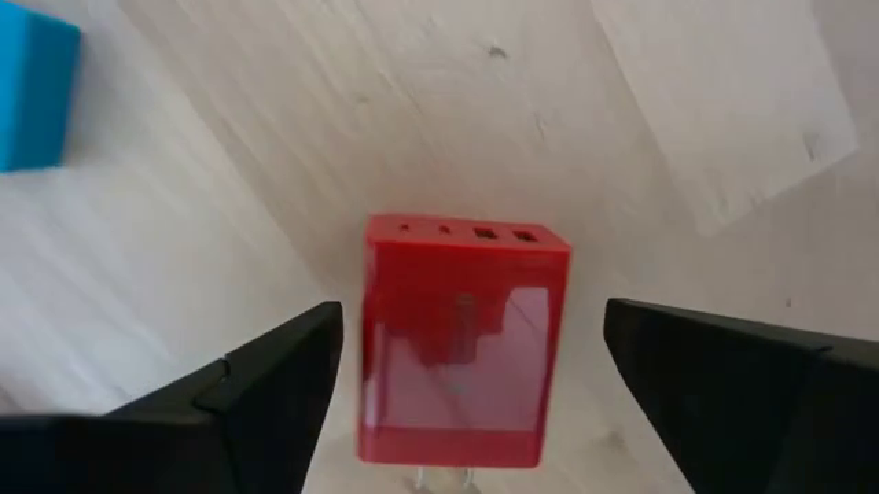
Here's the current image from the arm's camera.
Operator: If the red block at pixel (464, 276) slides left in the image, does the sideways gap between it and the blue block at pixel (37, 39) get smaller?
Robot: Yes.
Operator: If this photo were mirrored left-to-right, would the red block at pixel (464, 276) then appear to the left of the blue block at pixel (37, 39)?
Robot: Yes.
